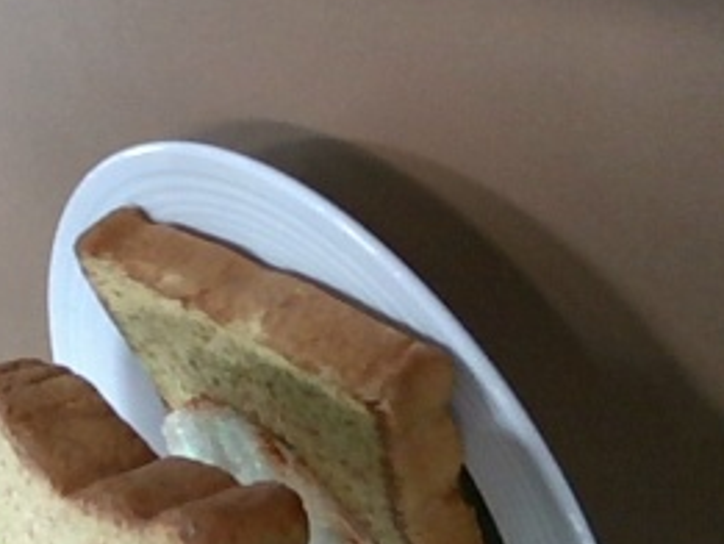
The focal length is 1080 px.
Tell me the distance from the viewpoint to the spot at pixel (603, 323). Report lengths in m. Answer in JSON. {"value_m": 0.223}
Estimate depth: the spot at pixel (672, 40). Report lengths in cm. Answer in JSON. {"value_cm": 18.9}
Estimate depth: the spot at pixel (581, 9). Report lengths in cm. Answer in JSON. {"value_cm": 20.0}
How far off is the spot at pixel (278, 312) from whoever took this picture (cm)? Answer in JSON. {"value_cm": 22.9}
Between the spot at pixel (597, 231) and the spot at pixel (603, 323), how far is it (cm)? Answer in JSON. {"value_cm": 2.0}
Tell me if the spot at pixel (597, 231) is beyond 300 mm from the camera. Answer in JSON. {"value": false}
